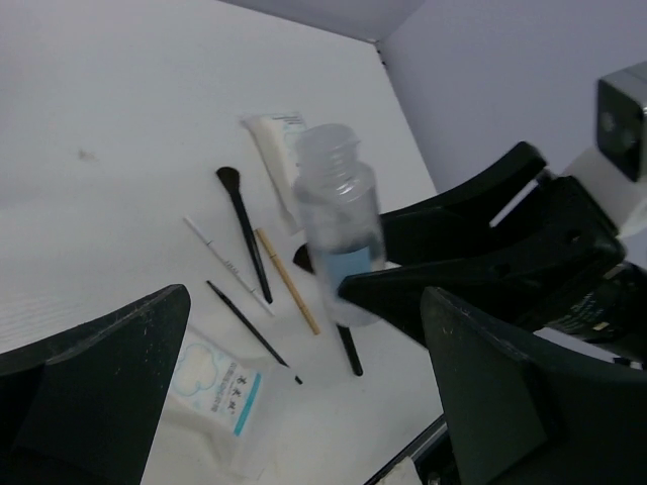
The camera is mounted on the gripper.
Q1. Can you tell how far the spot at <290, 460> is from the camera?
a) 22 cm
b) 79 cm
c) 42 cm
A1. c) 42 cm

Q2. Can you tell how far the black round-headed brush at pixel <247, 229> is from the camera?
a) 48 cm
b) 11 cm
c) 23 cm
A2. a) 48 cm

Q3. Can you tell how far the thin wooden stick at pixel <289, 284> is from the camera?
a) 49 cm
b) 35 cm
c) 69 cm
d) 97 cm
A3. a) 49 cm

